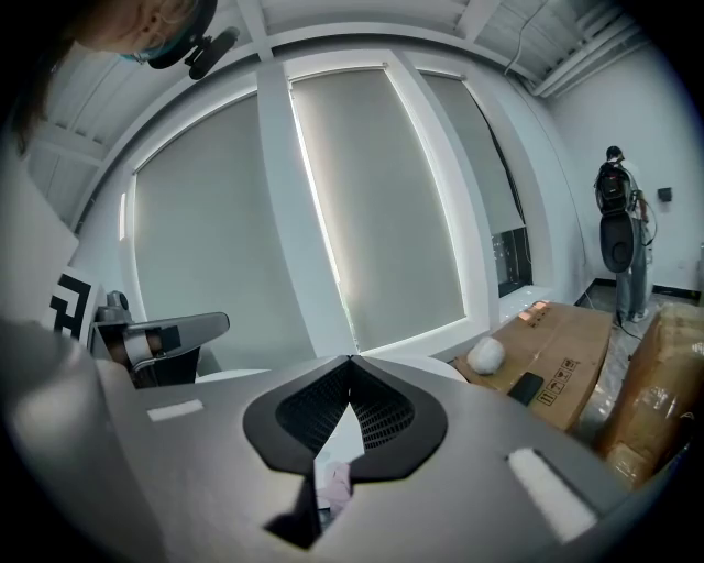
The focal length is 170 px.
**Question:** Report the depth value at point (234, 141). In centimetres, please.
**Answer:** 81.0 cm.

**Question:** Tell me if point (393, 335) is nearer to the camera than 41 cm. Return a boolean.
**Answer:** False

**Question:** Compute the norm of the vector from point (398, 263) to point (250, 186). In centimetres, please.
**Answer:** 102.4 cm.

**Question:** depth from camera for point (250, 186)
In centimetres, please.
**Answer:** 85.6 cm.

**Question:** What depth would a depth sensor at the camera report for point (366, 130)? In centimetres, please.
**Answer:** 86.5 cm.

**Question:** Please report the distance between the lens and point (398, 263). In centimetres, please.
**Answer:** 95.4 cm.

